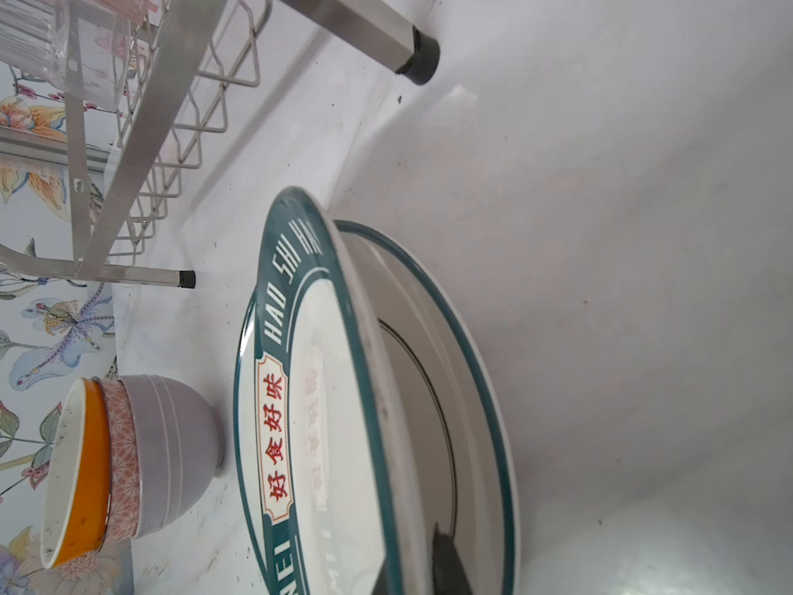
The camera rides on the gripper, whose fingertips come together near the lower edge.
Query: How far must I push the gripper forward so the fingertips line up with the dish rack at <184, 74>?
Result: About 94 mm, forward only.
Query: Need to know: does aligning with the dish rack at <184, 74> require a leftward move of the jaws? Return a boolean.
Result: True
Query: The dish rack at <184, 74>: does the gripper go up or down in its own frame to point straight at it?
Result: You'd move up.
